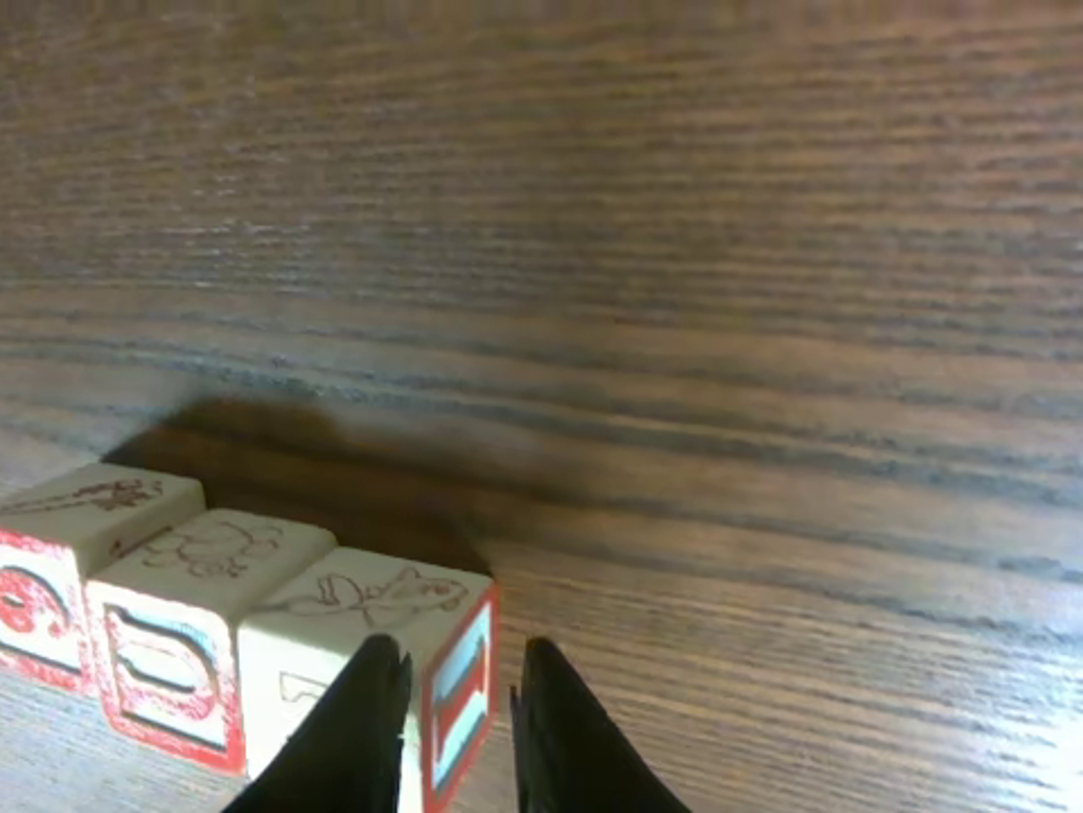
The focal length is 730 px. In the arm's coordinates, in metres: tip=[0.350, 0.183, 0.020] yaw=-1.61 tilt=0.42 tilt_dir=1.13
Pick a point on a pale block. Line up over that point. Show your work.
Pale block: pixel (48, 534)
Going straight down, the gripper lands at: (523, 573)
Gap right in the image ≈ -0.073 m
Gap up in the image ≈ 0.005 m
Image right, in the arm's axes = (cos(yaw), sin(yaw)) = (cos(-1.61), sin(-1.61)) = (-0.039, -0.999)
Image up, in the arm's axes = (-sin(yaw), cos(yaw)) = (0.999, -0.039)
Move = gap right × image right + gap up × image up = -0.073 × (-0.039, -0.999) + 0.005 × (0.999, -0.039) = (0.008, 0.073) m
Target = tip + move = (0.350, 0.183) + (0.008, 0.073) = (0.358, 0.256) m
Length of the move = √(0.008² + 0.073²) = 0.073 m
Lined up to begin with (within 0.02 m)? 0.073 ≥ 0.02, so no
